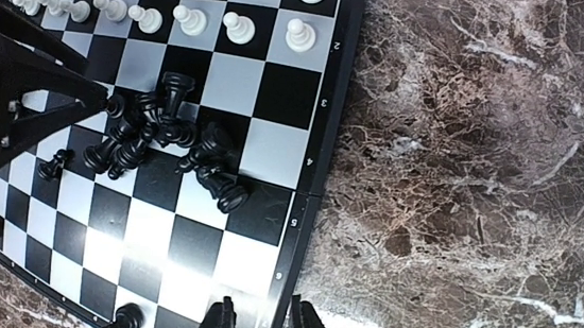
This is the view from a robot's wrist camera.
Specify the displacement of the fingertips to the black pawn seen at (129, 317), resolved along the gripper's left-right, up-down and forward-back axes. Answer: 8.5 centimeters to the left, 10.7 centimeters down and 6.9 centimeters forward.
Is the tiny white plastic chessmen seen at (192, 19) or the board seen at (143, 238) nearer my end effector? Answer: The board sits closer.
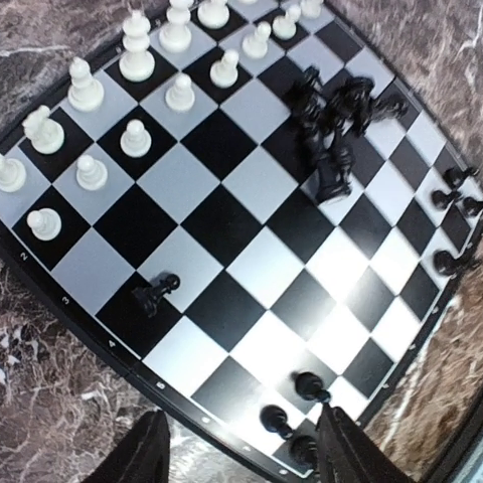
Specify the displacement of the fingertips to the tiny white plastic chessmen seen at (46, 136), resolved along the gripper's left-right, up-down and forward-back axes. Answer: 9.5 centimeters to the left, 7.5 centimeters up and 9.2 centimeters forward.
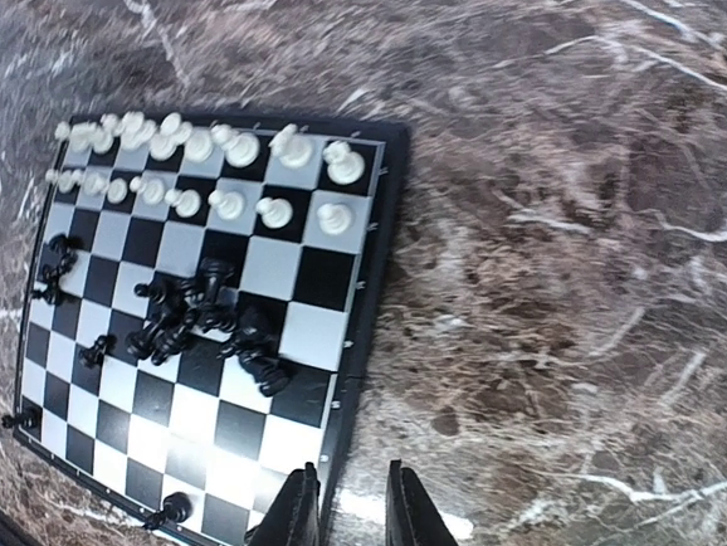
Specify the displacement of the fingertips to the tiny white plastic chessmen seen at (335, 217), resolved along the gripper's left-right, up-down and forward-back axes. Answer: 0.9 centimeters to the left, 1.7 centimeters up and 14.5 centimeters forward.
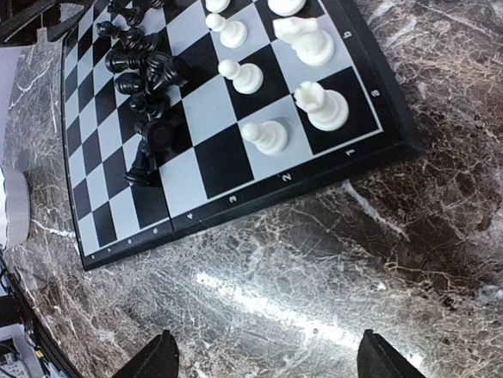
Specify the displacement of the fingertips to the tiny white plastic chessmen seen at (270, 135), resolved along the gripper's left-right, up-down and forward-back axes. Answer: 0.1 centimeters to the right, 5.7 centimeters up and 7.0 centimeters forward.
